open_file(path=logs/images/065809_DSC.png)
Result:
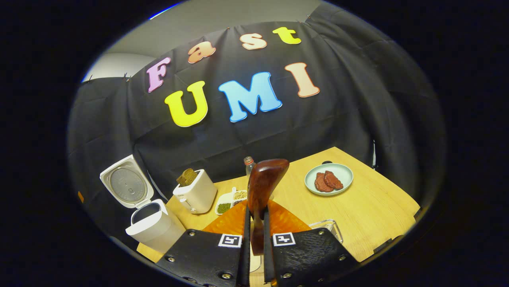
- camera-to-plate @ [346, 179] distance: 39.9 centimeters.
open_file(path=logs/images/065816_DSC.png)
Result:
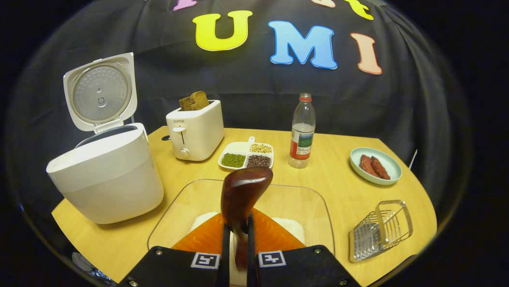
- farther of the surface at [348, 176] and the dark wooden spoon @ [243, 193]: The surface at [348, 176].
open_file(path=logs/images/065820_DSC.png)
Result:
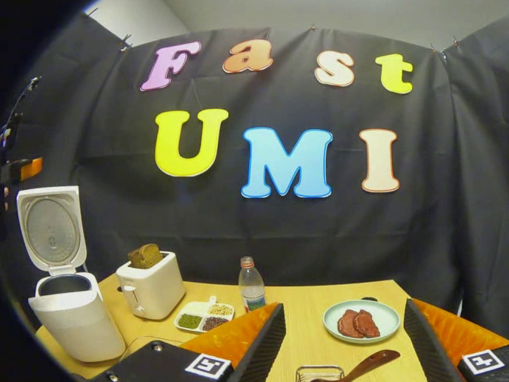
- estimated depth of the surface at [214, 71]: 96.8 centimeters.
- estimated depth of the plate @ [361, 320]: 45.9 centimeters.
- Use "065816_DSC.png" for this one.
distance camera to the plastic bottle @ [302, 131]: 38.2 centimeters.
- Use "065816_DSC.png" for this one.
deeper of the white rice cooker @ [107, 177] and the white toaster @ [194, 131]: The white toaster.
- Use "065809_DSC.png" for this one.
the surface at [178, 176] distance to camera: 88.7 centimeters.
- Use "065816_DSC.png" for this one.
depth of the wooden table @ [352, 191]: 33.1 centimeters.
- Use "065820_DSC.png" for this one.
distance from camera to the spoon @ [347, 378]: 20.7 centimeters.
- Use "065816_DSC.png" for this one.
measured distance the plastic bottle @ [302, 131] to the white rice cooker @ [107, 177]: 43.3 centimeters.
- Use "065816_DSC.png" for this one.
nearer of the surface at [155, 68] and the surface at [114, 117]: The surface at [114, 117].
